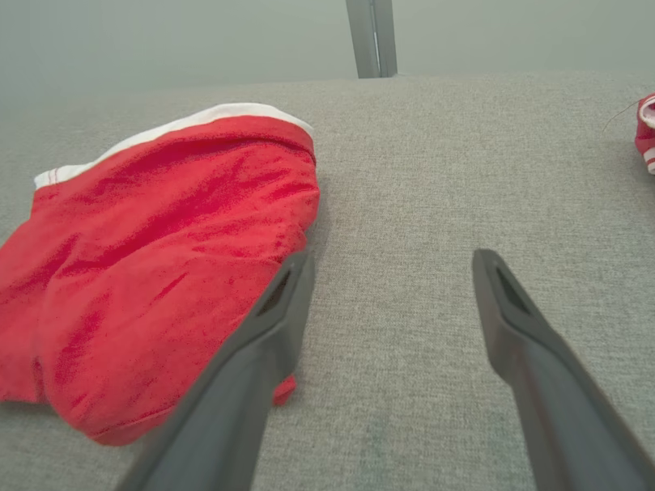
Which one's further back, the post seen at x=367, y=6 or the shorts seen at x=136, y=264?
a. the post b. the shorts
a. the post
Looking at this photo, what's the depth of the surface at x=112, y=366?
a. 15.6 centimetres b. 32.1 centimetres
a. 15.6 centimetres
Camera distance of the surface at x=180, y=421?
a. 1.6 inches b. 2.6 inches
b. 2.6 inches
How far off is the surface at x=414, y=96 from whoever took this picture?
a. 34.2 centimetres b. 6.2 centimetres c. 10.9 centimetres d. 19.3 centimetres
a. 34.2 centimetres
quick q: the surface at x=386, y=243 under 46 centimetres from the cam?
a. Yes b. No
a. Yes
